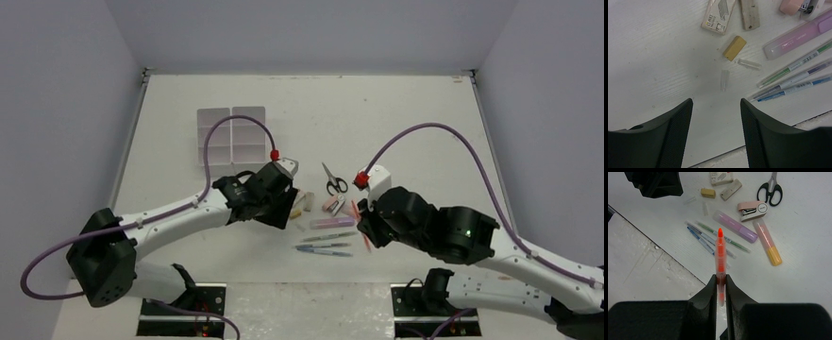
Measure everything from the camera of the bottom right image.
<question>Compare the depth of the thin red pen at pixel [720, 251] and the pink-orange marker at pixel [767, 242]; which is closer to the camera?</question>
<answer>the thin red pen</answer>
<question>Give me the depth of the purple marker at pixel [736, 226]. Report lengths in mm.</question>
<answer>323 millimetres</answer>
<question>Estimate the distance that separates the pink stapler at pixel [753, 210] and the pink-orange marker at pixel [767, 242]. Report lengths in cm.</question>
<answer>8.1 centimetres</answer>
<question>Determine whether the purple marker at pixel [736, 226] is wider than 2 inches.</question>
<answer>no</answer>
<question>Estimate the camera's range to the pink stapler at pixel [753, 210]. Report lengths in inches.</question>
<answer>12.2 inches</answer>
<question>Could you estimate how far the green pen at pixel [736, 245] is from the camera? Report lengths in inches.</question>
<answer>13.1 inches</answer>
